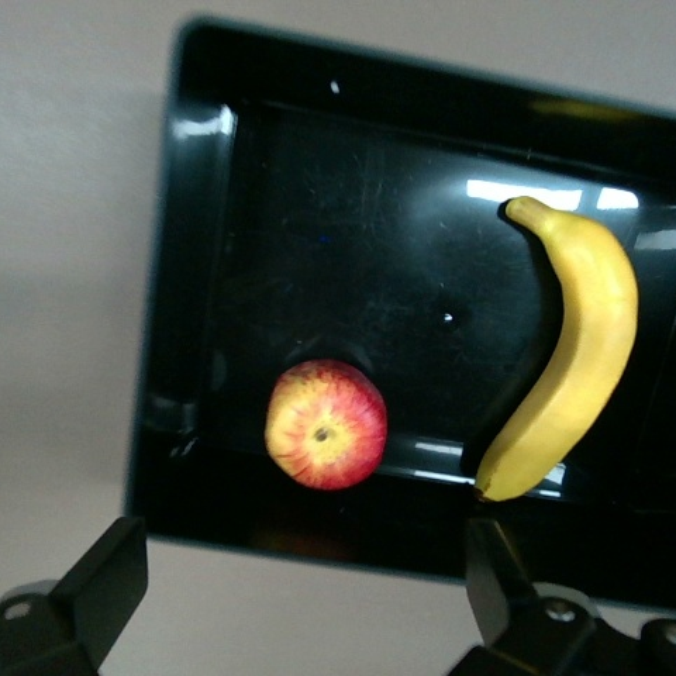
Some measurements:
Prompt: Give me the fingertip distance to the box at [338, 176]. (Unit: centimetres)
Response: 23.3

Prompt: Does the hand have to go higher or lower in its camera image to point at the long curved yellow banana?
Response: up

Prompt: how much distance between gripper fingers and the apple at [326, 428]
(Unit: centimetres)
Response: 13.2

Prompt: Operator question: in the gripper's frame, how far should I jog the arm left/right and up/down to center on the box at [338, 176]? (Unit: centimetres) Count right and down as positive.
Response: (0.9, -14.8)

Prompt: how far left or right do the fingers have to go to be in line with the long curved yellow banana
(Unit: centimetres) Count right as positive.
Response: 14.7

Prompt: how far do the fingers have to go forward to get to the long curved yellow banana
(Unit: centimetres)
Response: 15.2

